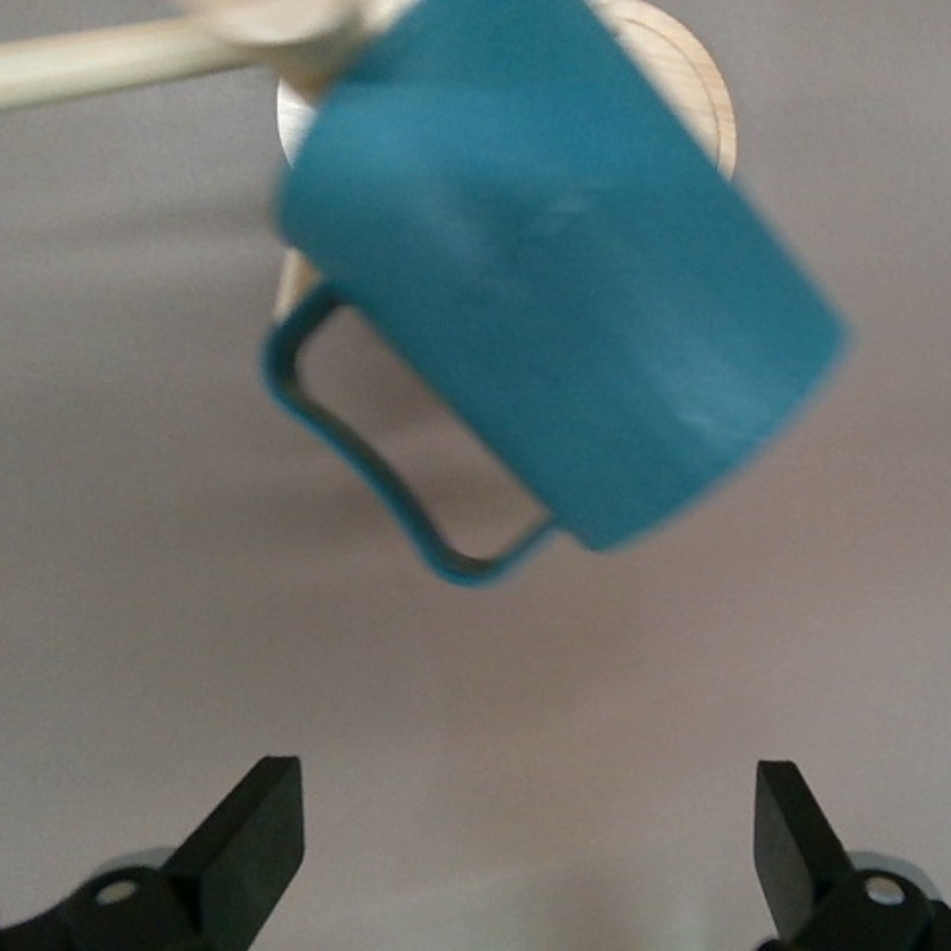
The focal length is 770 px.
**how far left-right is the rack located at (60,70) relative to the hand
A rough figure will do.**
Should be 0.07 m left.

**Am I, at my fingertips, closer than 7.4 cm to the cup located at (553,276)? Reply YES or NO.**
NO

